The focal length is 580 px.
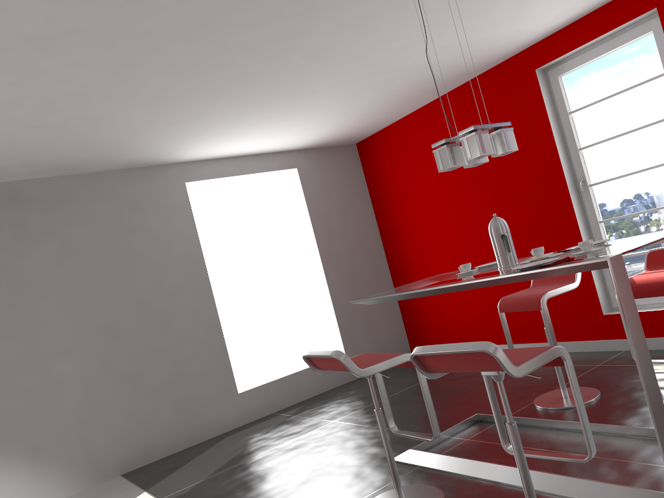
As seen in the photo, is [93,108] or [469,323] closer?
[93,108]

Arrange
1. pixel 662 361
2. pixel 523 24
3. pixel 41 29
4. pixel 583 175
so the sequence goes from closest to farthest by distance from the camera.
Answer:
1. pixel 41 29
2. pixel 662 361
3. pixel 523 24
4. pixel 583 175

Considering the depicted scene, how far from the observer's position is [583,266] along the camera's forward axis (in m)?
2.25

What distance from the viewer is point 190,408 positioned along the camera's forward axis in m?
5.24

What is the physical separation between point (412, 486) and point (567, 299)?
8.65 feet

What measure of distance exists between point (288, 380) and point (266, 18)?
3.77 metres

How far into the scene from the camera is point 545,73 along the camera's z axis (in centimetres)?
486

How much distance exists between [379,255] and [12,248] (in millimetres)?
3767

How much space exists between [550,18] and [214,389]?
4216 mm

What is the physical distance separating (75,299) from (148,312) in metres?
0.62

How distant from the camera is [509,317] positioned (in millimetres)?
5493

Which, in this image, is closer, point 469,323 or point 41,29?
point 41,29

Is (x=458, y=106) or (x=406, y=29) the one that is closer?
(x=406, y=29)

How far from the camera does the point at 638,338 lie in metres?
2.15

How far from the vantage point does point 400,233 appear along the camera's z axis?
651cm

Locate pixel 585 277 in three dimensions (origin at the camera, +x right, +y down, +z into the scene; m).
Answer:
(2.11, 0.24, 4.77)

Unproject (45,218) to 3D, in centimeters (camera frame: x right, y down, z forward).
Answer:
(-242, -25, 485)

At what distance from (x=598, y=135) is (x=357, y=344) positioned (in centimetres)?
322

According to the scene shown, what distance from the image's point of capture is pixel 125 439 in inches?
193

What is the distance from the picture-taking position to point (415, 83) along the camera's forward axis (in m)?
4.99

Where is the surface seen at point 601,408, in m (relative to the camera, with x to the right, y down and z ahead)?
(1.62, 0.96, 3.46)

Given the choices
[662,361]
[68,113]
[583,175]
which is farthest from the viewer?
[583,175]

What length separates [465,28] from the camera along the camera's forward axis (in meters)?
3.99
